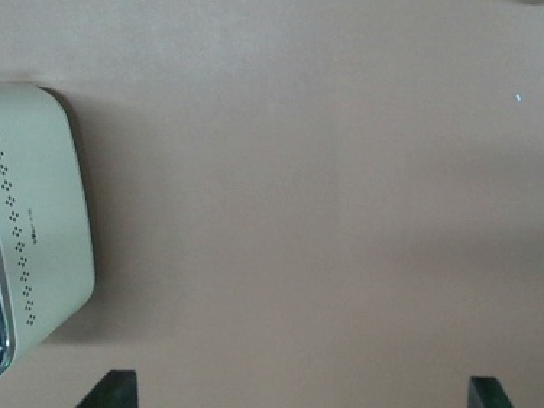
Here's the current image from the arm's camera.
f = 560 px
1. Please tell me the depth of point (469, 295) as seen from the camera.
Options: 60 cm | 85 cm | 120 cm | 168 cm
60 cm
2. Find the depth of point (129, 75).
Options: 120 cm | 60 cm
60 cm
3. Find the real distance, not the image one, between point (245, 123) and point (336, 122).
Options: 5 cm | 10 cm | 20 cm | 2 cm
10 cm
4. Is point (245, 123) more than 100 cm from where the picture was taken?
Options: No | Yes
No
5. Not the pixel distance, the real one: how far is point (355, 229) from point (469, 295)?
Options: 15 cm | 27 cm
15 cm
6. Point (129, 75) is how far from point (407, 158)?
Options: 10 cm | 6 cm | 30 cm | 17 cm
30 cm
